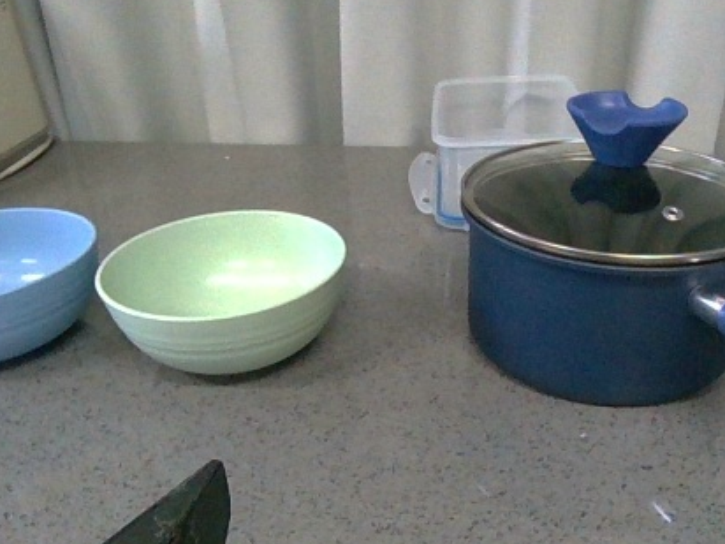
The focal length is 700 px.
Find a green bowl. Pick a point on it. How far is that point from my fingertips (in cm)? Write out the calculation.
Where the fingertips would meet: at (499, 481), depth ≈ 10.0 cm
Green bowl: at (222, 289), depth ≈ 43.6 cm
Forward = object depth - fingertip depth = 43.6 - 10.0 = 33.6 cm
Right of the fingertips ≈ -14.6 cm
Down from the fingertips ≈ -4.4 cm
Total distance = √(forward² + right² + down²) = √(33.6² + (-14.6)² + (-4.4)²) = 36.9 cm
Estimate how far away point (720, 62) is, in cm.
67.1
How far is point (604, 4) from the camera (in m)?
0.660
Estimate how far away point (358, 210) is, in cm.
59.1
